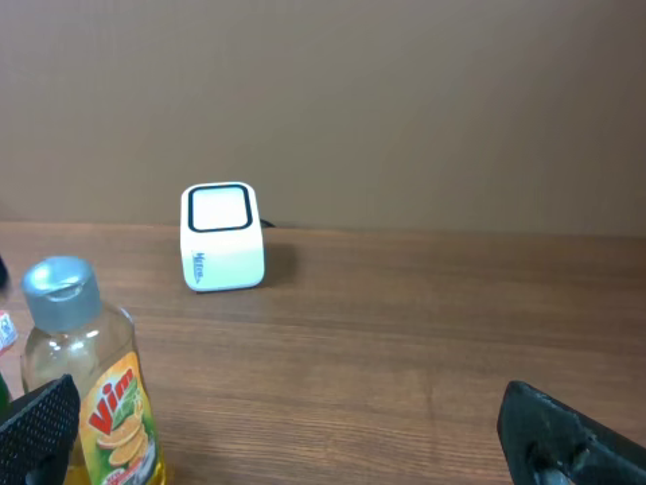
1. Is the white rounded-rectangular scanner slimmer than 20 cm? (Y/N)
Y.
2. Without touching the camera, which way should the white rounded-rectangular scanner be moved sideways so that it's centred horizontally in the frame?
right
